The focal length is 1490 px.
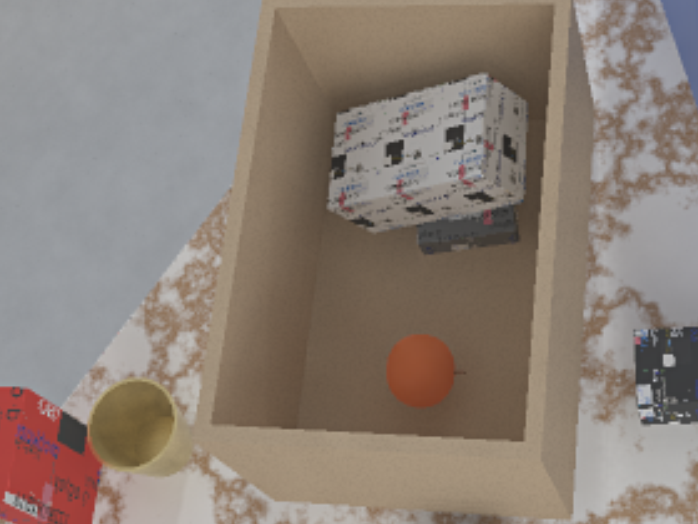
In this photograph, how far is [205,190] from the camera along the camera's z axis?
231.0 cm

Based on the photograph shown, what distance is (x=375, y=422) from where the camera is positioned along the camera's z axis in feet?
4.332

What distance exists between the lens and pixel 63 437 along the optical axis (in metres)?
1.292

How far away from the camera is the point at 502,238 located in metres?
1.335

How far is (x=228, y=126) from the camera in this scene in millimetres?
2341

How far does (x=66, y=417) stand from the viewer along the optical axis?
4.250 ft

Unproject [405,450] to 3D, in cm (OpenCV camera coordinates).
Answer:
(4.0, 13.4, 108.0)

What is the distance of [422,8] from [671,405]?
0.380 metres

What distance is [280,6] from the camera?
123.7 cm

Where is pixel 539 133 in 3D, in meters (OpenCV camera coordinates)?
(0.178, -0.119, 1.379)

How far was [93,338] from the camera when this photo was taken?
2.267 meters

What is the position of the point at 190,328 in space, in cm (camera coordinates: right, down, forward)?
(-14.7, 6.1, 139.8)

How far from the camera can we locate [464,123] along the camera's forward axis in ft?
4.106
